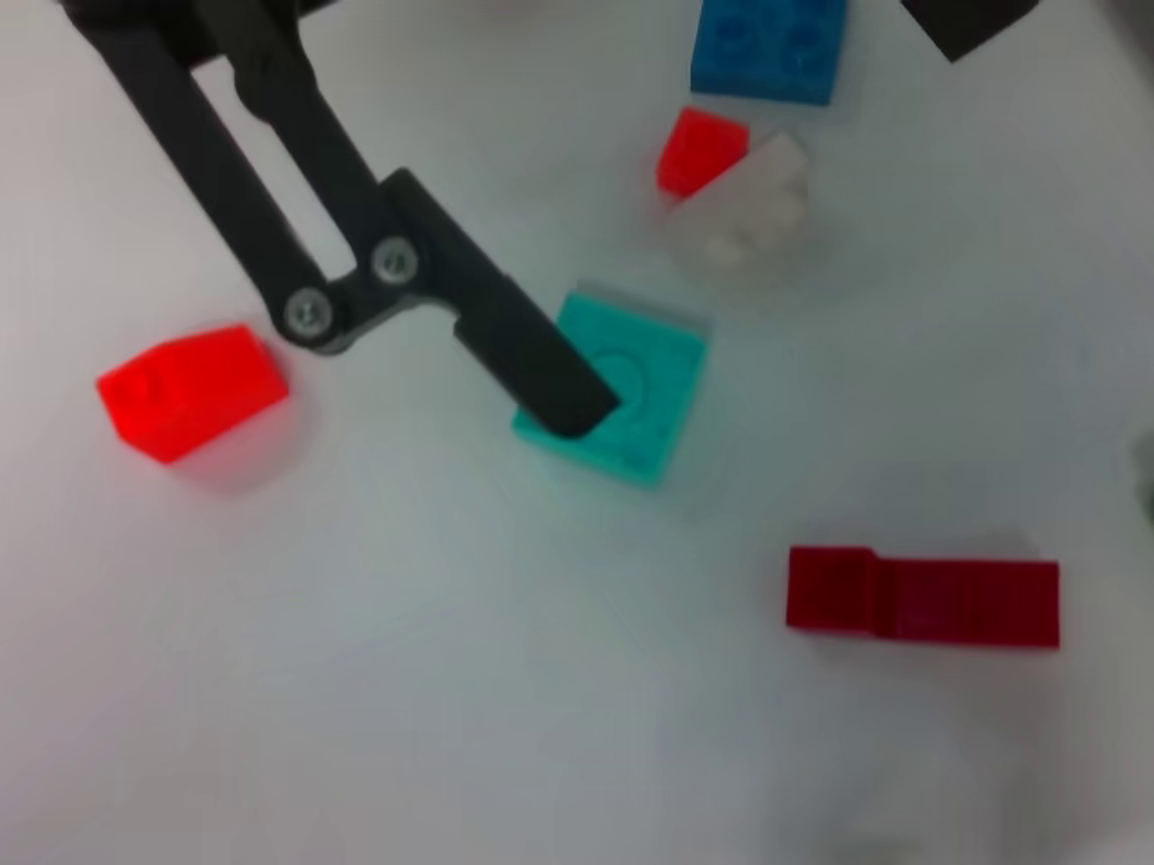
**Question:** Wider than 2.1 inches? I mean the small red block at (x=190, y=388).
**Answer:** no

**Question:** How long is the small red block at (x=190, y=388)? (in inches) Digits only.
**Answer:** 1.3

